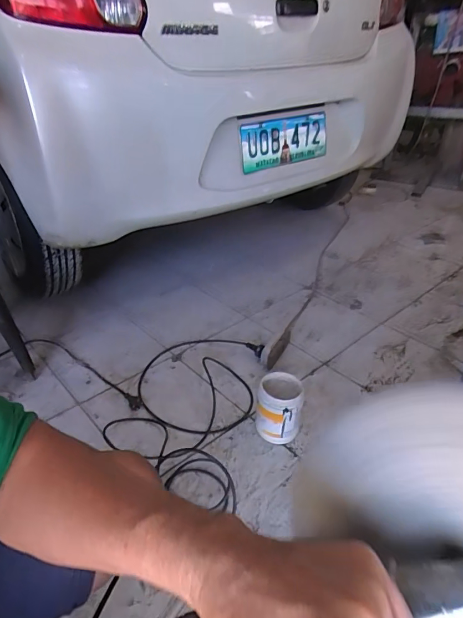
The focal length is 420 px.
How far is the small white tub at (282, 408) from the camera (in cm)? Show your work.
Opposite edges: (282, 372), (276, 445)
Real size ≈ 16.5 cm
Size in the image = sqrt((282 - 276)^2 + (445 - 372)^2) = 73 px
Distance = focal length * real size / size in the image = 420 * 16.5 / 73 = 94.9 cm
